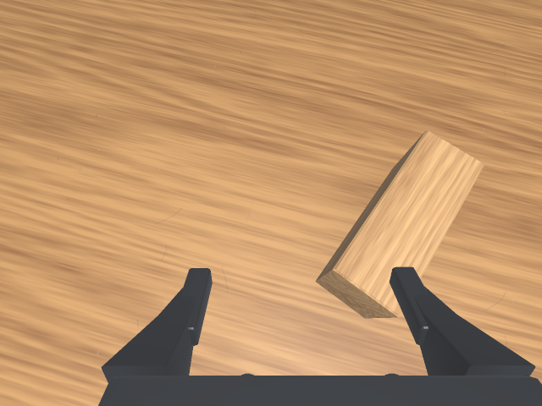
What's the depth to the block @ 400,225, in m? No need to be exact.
0.15 meters

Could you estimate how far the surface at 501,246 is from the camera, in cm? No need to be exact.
21 centimeters

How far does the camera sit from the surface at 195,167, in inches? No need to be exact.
9 inches

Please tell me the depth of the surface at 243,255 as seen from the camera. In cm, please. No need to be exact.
20 centimeters

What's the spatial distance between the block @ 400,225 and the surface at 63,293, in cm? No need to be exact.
19 centimeters

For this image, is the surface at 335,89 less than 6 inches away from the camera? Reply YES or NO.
NO

